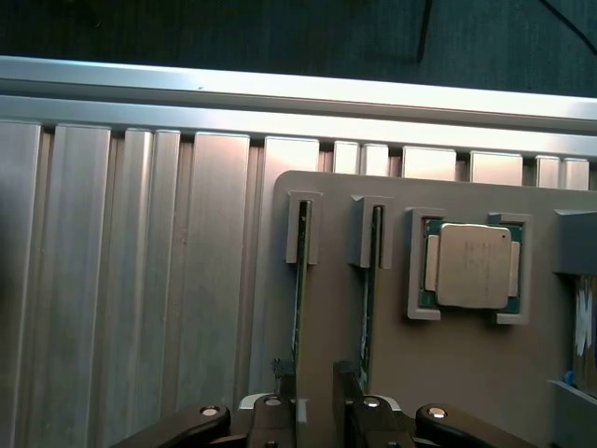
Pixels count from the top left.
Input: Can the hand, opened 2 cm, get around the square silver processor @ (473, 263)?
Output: no
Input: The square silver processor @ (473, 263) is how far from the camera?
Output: From where the picture was taken, the square silver processor @ (473, 263) is about 18.9 cm away.
